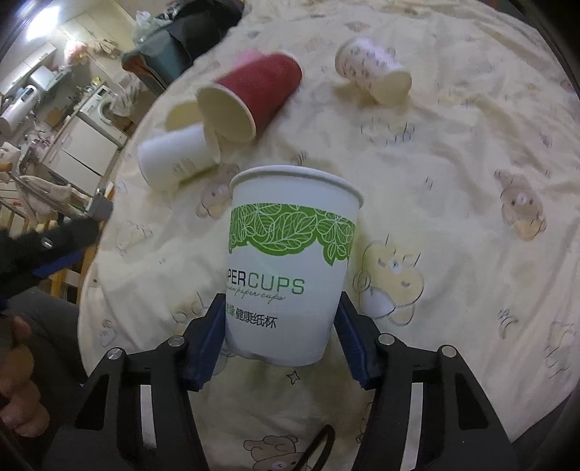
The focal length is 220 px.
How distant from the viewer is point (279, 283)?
3.39 inches

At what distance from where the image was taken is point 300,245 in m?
0.086

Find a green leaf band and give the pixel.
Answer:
(285, 232)

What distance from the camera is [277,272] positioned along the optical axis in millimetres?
86

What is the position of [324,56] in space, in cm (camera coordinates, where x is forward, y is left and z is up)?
(26.2, -7.0, 29.6)

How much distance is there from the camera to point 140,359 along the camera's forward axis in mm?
64

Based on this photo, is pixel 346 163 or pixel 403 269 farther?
pixel 346 163

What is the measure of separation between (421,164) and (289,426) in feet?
0.726

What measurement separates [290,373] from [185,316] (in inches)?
3.45

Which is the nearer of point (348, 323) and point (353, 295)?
point (348, 323)

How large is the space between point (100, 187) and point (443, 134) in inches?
104.92

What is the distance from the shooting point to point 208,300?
0.505ft

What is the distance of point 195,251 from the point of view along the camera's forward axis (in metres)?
0.187

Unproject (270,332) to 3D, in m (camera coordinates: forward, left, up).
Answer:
(0.087, 0.004, -0.037)

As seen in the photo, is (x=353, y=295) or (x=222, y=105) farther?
(x=222, y=105)

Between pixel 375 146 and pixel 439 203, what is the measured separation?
3.13 inches

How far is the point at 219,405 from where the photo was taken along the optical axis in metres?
0.128

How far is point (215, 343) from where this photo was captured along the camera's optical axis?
0.280 ft
